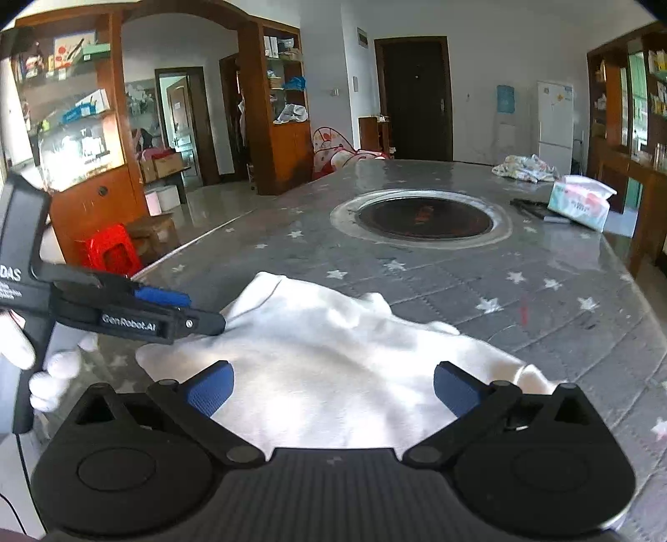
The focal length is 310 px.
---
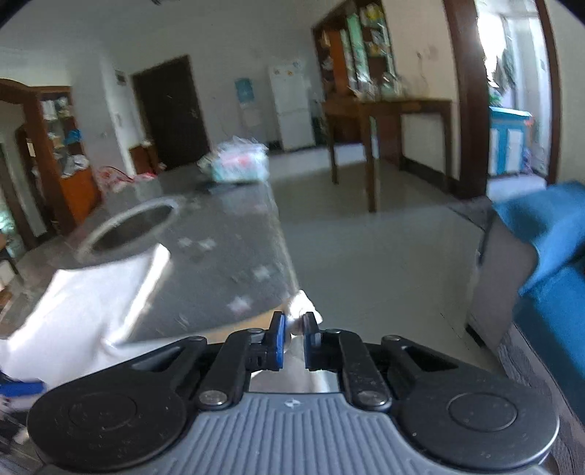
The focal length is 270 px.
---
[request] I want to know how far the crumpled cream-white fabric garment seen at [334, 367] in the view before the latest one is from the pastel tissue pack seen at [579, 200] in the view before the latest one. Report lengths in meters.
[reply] 0.530 m
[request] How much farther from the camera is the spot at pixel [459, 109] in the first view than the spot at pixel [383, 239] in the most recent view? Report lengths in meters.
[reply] 1.957 m
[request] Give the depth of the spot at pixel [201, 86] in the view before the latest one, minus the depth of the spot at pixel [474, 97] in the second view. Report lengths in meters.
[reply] 2.412 m
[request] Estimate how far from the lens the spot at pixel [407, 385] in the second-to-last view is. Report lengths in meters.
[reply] 0.172 m
